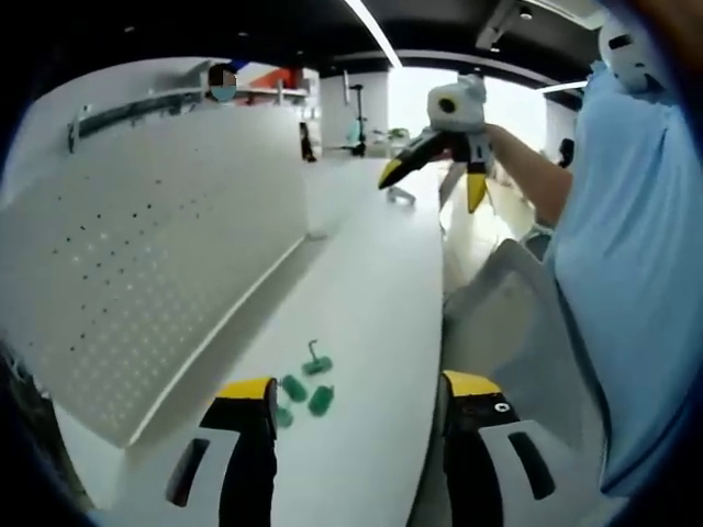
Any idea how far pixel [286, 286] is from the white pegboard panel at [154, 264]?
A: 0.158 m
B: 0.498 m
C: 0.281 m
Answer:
C
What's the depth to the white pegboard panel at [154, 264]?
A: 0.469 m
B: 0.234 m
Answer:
B
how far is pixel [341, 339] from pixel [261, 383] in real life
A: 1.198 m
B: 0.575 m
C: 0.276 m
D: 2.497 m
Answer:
C
